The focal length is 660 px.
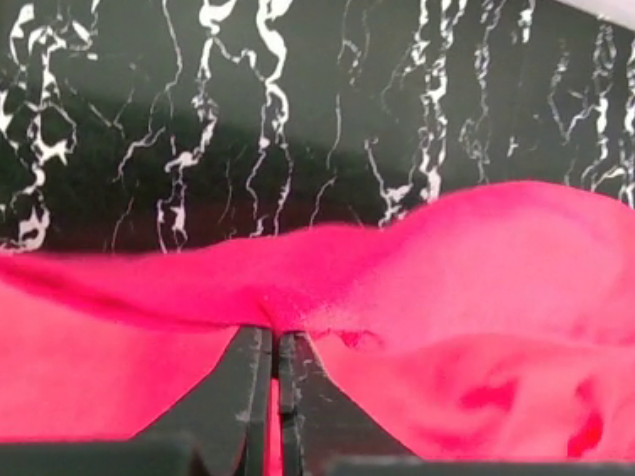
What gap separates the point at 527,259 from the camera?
0.295m

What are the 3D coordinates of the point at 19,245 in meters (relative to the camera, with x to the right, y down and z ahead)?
(-0.182, 0.005, 0.394)

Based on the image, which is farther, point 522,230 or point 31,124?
point 31,124

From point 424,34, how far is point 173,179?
0.740 feet

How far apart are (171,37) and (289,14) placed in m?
0.087

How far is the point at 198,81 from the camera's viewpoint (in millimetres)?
437

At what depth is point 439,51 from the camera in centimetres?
51.5

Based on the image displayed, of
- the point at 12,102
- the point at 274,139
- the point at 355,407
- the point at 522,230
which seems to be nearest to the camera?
the point at 355,407

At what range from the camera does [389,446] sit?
80 millimetres

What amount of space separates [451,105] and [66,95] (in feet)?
0.940

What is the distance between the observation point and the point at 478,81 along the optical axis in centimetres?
53.1

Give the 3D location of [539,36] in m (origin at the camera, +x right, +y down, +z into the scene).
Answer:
(0.184, -0.167, 0.555)

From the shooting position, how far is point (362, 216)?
491 mm

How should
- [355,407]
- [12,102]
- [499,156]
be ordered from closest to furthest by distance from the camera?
[355,407] < [12,102] < [499,156]

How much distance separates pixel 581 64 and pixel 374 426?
1.846 feet

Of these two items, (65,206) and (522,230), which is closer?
(522,230)

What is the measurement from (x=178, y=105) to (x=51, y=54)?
0.274 feet

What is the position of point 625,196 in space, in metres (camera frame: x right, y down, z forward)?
(0.276, -0.037, 0.601)

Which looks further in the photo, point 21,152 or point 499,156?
point 499,156

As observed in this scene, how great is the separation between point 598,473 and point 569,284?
28.8 centimetres

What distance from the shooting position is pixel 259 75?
0.455m

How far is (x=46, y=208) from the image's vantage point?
1.311 feet

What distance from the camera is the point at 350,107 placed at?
0.484 meters
